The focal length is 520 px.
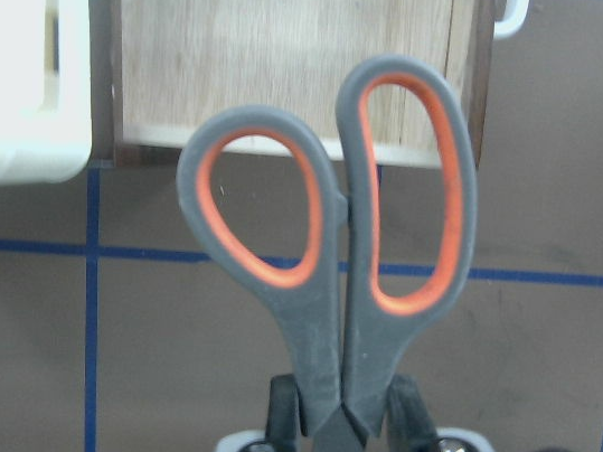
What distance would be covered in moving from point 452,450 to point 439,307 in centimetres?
4.6

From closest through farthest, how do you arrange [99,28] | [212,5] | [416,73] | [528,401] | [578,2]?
[416,73], [99,28], [212,5], [578,2], [528,401]

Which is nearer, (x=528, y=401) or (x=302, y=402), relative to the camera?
(x=302, y=402)

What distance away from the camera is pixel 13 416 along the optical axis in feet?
1.519

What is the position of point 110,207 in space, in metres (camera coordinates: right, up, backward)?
(-0.162, 0.016, -0.442)

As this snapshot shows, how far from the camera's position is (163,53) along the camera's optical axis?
30.3cm

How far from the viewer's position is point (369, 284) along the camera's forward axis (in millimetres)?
147

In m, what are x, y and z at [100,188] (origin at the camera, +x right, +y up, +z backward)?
(-0.170, 0.032, -0.439)

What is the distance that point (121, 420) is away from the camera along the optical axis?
46.8 centimetres

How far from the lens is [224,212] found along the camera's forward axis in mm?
446

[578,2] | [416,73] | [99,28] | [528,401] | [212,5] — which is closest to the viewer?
[416,73]

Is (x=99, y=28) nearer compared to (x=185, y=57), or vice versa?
(x=99, y=28)

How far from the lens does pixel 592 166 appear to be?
45.3 cm

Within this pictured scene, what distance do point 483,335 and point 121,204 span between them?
34.0 cm

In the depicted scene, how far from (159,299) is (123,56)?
224 millimetres

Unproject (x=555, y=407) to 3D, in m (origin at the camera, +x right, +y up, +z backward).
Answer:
(0.236, -0.169, -0.483)

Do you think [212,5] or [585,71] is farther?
[585,71]

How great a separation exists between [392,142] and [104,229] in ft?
0.849

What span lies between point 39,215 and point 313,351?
0.370 metres

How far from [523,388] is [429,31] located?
1.121 ft

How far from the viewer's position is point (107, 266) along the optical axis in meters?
0.448

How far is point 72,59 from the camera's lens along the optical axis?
204 millimetres

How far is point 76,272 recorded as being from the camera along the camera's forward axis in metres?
0.448
